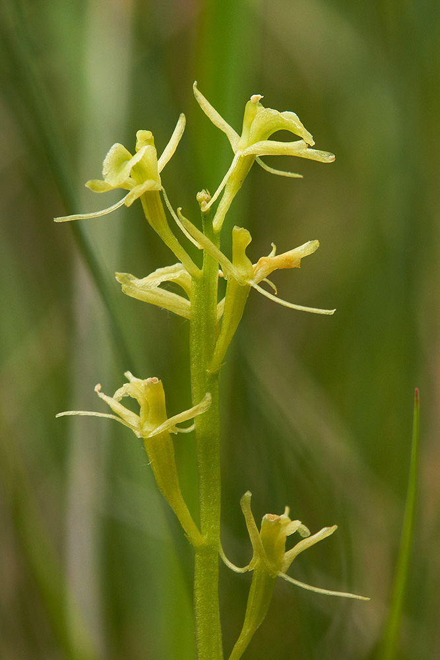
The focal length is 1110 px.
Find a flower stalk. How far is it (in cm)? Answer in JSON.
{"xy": [206, 449], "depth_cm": 7.4}
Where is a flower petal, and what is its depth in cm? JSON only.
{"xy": [287, 150], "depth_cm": 7.5}
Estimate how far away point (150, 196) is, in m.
0.075
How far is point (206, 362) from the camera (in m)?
0.074
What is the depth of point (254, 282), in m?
0.074
